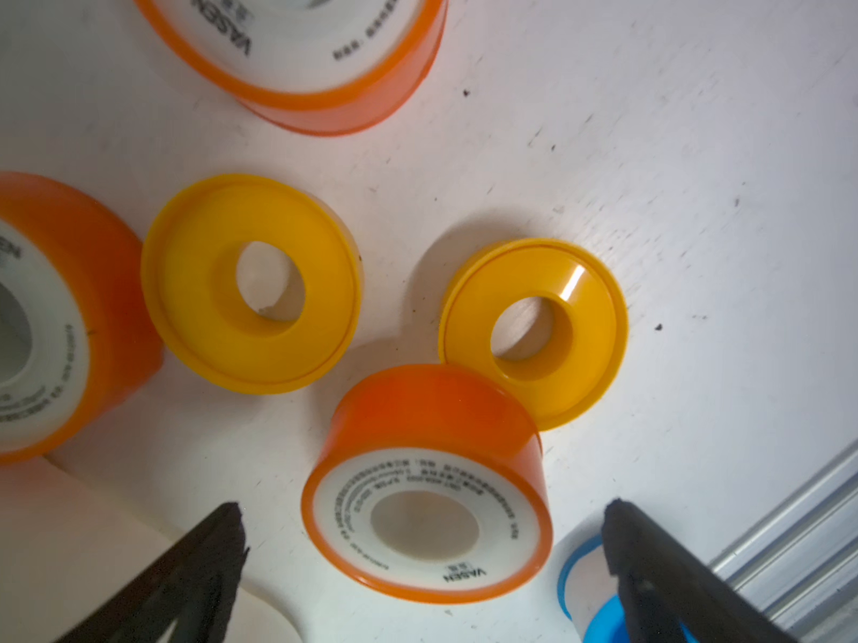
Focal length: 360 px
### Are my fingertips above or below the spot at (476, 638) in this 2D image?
Above

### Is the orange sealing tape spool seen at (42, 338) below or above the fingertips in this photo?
Above

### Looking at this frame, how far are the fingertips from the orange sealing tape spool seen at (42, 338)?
Around 0.111 meters

